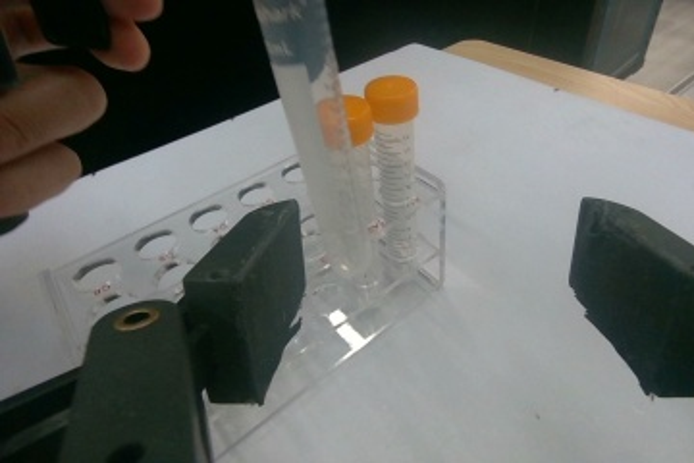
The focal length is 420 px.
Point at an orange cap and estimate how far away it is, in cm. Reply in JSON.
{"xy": [392, 99], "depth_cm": 15.5}
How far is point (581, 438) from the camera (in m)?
0.178
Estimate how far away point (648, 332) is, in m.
0.067
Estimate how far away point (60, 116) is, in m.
0.131
